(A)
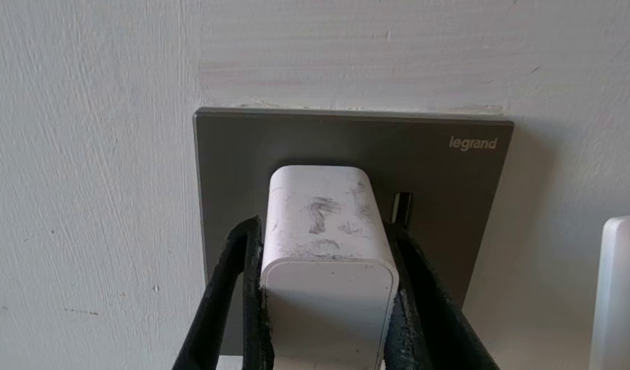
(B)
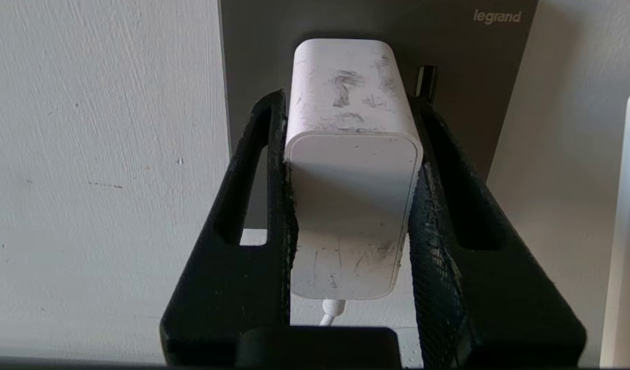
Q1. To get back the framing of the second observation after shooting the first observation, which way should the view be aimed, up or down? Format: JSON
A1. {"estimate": "down"}

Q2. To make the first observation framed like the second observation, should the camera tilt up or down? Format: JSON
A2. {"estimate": "down"}

